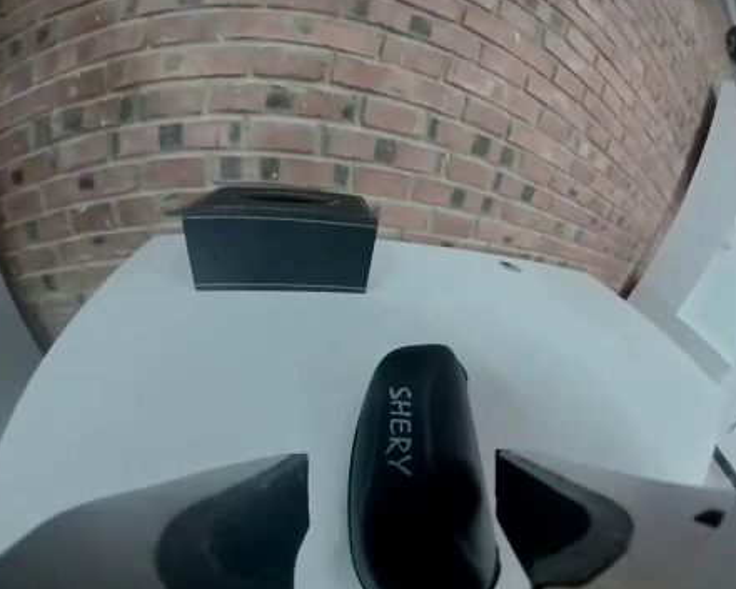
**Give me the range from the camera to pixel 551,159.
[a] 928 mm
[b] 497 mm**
b

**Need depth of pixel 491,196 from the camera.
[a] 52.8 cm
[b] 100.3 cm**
a

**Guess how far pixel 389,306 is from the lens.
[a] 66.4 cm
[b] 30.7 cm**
b

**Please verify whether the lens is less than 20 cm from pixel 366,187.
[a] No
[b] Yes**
a

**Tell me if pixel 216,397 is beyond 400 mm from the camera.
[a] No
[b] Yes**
a

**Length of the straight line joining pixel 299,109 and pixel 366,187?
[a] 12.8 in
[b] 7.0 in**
b

